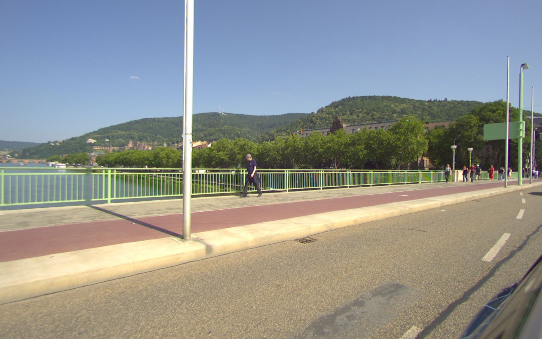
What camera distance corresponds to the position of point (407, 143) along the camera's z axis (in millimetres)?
70674

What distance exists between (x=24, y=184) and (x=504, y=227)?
40.8 ft

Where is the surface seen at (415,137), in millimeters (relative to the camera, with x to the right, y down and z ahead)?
(36929, -6945, 69622)

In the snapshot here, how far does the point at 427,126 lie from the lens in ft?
243

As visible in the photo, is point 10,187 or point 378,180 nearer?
point 10,187

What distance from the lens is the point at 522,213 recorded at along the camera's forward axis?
30.8ft

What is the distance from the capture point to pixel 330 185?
15.3 m

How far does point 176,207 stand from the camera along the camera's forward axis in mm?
8007

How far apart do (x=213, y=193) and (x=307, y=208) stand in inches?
157

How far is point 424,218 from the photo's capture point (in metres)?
8.34

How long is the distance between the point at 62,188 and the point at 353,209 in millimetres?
8310

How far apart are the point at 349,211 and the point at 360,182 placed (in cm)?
964

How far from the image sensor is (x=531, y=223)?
773 cm

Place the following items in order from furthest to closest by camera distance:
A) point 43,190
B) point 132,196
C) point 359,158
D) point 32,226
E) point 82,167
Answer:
1. point 359,158
2. point 132,196
3. point 82,167
4. point 43,190
5. point 32,226

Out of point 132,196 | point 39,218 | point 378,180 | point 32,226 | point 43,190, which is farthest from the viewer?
point 378,180

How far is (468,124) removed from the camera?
78.3m

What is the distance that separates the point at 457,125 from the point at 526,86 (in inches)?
2354

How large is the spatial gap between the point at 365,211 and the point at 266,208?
2.94 meters

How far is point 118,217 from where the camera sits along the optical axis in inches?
258

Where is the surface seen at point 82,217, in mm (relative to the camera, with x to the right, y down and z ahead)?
(-4215, 1127, 6369)

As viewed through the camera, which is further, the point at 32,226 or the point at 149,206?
the point at 149,206

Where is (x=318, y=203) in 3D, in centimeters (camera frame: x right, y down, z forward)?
(170, 122, 945)

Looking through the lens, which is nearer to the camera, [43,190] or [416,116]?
[43,190]
